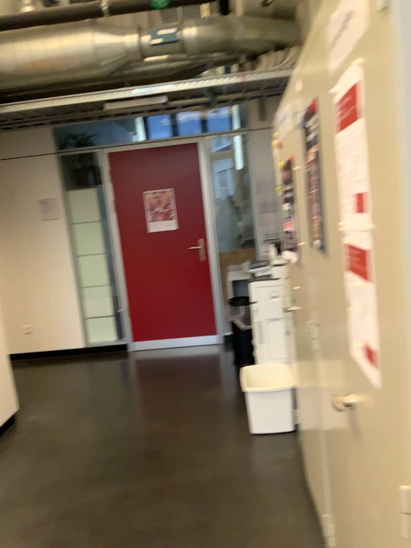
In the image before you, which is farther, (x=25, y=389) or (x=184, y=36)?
(x=25, y=389)

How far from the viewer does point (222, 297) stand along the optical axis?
15.8ft

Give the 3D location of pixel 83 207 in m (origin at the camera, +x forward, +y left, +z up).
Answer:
(4.86, 1.30, 0.65)

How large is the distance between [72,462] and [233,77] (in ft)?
9.39

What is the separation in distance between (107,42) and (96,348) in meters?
3.07

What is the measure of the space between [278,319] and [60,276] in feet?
8.76

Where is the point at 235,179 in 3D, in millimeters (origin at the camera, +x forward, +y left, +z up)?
(4672, -319, 909)

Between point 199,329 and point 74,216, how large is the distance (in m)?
1.80

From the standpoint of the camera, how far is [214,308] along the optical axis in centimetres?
480

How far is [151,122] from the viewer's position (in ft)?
14.8

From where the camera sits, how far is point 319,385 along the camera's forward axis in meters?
1.76

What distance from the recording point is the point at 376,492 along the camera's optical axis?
94 cm

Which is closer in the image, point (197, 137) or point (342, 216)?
point (342, 216)

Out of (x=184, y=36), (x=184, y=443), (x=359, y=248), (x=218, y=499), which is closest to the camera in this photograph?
(x=359, y=248)

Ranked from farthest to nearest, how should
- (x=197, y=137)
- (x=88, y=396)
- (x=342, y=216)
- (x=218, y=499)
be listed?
(x=197, y=137), (x=88, y=396), (x=218, y=499), (x=342, y=216)

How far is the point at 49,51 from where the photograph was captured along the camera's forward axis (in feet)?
10.8

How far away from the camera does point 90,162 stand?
15.8 feet

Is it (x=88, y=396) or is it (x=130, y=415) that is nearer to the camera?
(x=130, y=415)

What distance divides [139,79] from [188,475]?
110 inches

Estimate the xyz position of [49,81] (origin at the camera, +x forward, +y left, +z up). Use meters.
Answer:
(3.45, 1.18, 1.42)

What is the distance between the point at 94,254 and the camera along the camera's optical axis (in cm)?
491

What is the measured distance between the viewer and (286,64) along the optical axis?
3.51 meters

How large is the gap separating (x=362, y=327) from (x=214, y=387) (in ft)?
9.52
